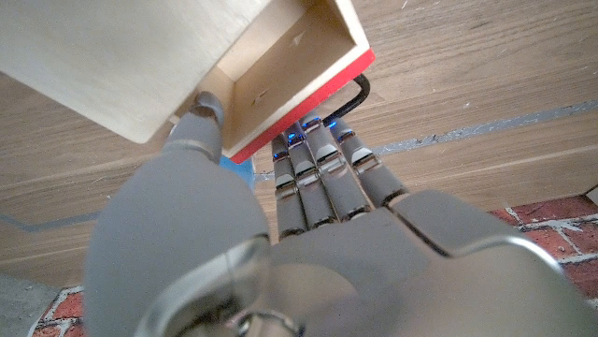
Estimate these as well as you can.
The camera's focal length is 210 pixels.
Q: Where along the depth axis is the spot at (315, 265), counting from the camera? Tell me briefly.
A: I'd say 6.2 cm.
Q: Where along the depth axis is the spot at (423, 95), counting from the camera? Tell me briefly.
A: I'd say 24.6 cm.
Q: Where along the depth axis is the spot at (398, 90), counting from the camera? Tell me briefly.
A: I'd say 23.7 cm.
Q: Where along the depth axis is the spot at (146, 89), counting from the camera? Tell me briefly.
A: I'd say 10.2 cm.
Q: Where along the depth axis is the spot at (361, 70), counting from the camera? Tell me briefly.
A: I'd say 12.0 cm.
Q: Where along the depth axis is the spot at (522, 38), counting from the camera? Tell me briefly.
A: I'd say 21.0 cm.
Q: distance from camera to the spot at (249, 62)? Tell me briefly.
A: Close to 19.5 cm.
